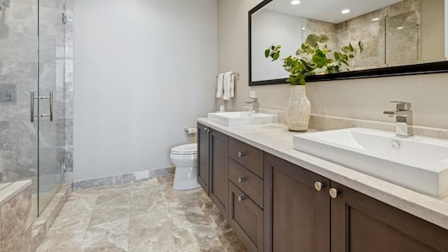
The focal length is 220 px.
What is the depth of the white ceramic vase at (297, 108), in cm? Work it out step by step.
Endpoints: (299, 85), (297, 131)
Real span ≈ 31.5 cm
Span in the image = √((299 − 297)² + (131 − 85)²) = 46 px
Distance = focal length × real span ÷ span in the image = 220 × 31.5 ÷ 46 = 150.7 cm
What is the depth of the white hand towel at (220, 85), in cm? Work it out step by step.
Endpoints: (221, 73), (219, 98)
Real span ≈ 33.1 cm
Span in the image = √((221 − 219)² + (98 − 73)²) = 25 px
Distance = focal length × real span ÷ span in the image = 220 × 33.1 ÷ 25 = 291.3 cm
